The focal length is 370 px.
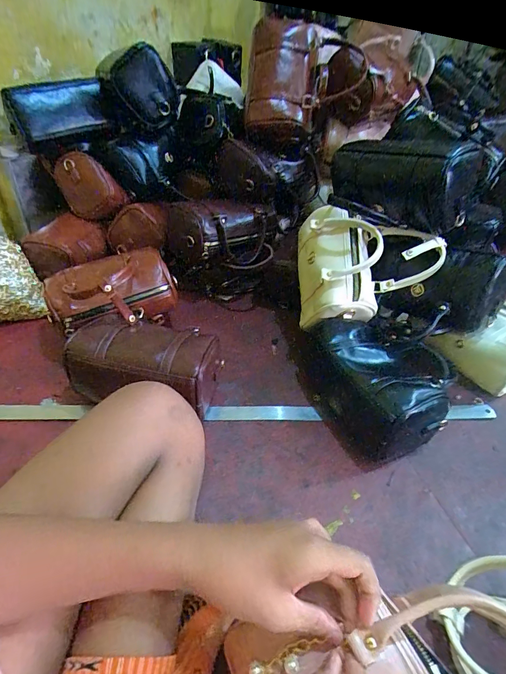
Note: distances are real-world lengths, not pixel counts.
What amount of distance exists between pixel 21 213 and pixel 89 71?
42.9cm

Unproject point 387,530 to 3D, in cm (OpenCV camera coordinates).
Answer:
(18.2, 26.3, 50.7)

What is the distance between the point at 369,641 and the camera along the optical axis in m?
0.27

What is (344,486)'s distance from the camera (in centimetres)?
55.1

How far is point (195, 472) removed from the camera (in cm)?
39.3

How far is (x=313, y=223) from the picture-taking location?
2.267 feet

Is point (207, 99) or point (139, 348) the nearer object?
point (139, 348)

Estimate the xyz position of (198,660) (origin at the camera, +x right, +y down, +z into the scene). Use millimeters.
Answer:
(-49, 294, 339)

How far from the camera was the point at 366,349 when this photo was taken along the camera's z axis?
24.92 inches

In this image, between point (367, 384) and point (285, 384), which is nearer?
point (367, 384)

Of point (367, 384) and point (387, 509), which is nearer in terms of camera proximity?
point (387, 509)

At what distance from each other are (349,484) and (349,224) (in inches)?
17.12

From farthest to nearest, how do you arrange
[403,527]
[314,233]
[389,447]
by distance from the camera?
1. [314,233]
2. [389,447]
3. [403,527]

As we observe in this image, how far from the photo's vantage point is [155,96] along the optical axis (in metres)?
0.87

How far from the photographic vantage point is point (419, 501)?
1.774 ft

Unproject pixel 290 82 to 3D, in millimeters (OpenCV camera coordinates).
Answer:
(83, -558, 819)

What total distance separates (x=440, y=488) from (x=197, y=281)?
2.094 ft

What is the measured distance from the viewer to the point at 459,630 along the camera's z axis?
40.0 cm

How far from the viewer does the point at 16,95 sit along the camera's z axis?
0.83 m

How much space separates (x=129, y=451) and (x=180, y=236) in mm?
615

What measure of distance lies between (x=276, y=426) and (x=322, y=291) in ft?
0.81

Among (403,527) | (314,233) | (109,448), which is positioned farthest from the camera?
(314,233)

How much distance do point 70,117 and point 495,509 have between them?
111.4cm
